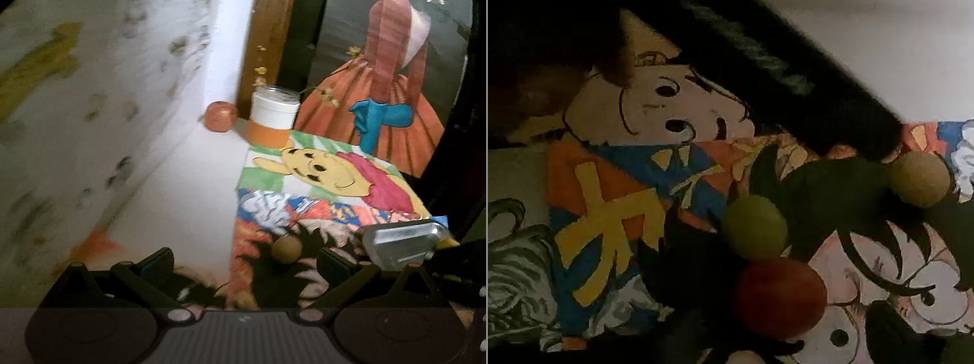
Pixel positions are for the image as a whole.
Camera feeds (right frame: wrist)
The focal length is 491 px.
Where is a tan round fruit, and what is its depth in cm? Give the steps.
Location: (920, 180)
Edge pixels: (897, 196), (941, 160)
Size in pixels = √((941 − 897)² + (196 − 160)²) = 57 px
True size ≈ 2.7 cm
Distance = focal length × true size / size in pixels = 491 × 2.7 / 57 = 23.3 cm
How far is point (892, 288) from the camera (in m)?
0.201
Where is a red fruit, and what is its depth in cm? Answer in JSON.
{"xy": [780, 298], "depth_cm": 16.5}
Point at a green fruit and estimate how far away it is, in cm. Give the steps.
Location: (755, 226)
Edge pixels: (722, 227), (787, 227)
Size in pixels = 787 − 722 = 65 px
True size ≈ 2.6 cm
Distance = focal length × true size / size in pixels = 491 × 2.6 / 65 = 19.6 cm
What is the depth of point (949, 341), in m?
0.087
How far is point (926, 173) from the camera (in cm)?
22.2
